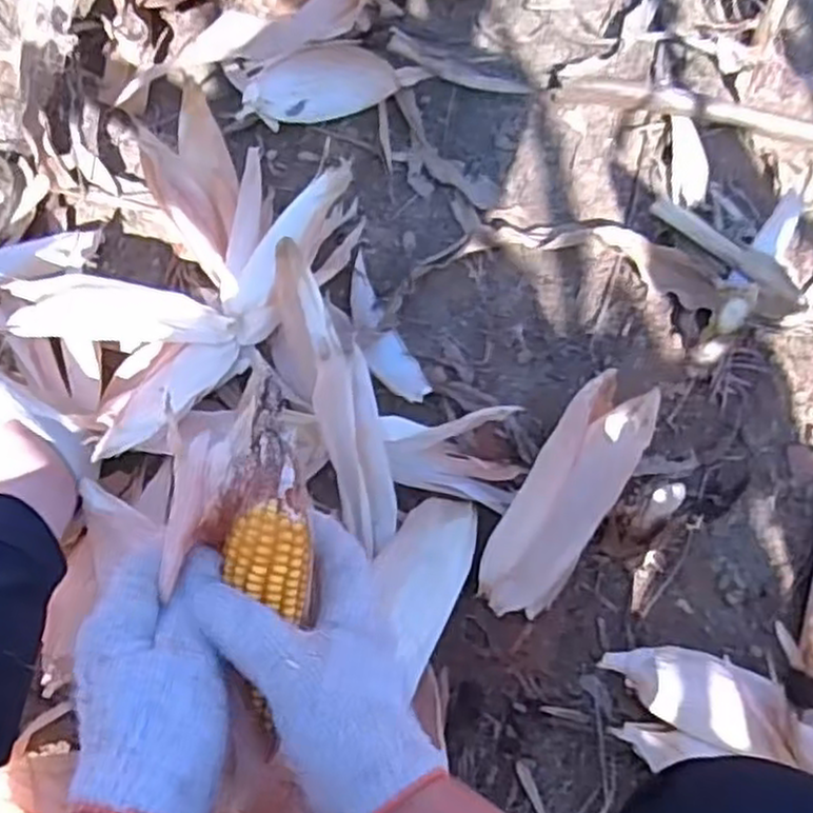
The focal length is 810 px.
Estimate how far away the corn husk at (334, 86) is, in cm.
91.8
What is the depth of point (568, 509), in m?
0.692
